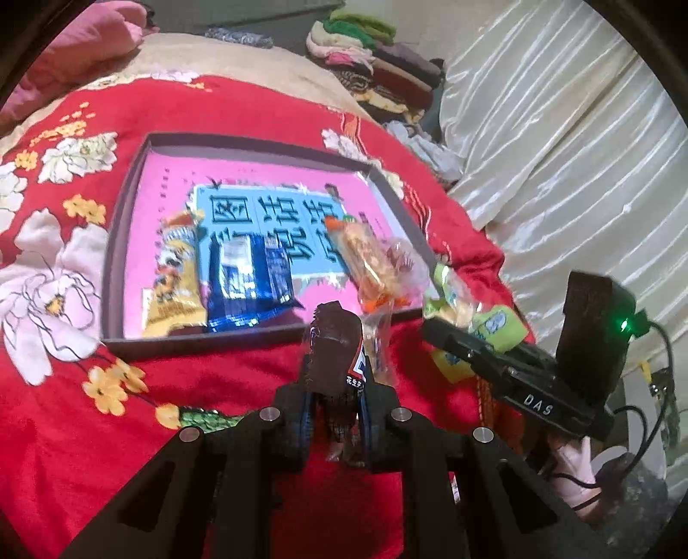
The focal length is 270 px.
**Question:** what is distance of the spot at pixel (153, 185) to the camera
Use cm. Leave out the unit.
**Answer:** 19

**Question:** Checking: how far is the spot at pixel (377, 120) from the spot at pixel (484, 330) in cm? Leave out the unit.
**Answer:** 170

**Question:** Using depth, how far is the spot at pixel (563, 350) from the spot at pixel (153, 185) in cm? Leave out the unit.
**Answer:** 39

